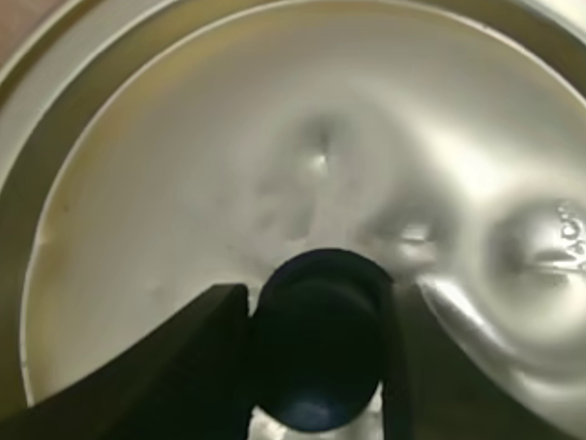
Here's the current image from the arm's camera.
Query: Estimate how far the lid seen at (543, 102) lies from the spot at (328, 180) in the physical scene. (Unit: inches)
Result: They're about 1.8 inches apart.
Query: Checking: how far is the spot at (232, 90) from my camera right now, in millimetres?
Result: The camera is 147 millimetres from the spot at (232, 90).
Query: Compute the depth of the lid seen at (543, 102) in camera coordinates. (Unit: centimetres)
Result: I'd estimate 13.2 centimetres.
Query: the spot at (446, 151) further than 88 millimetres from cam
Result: Yes.
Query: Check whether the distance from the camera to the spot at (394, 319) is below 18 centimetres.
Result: Yes.
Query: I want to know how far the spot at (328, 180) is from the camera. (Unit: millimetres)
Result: It's about 144 millimetres away.
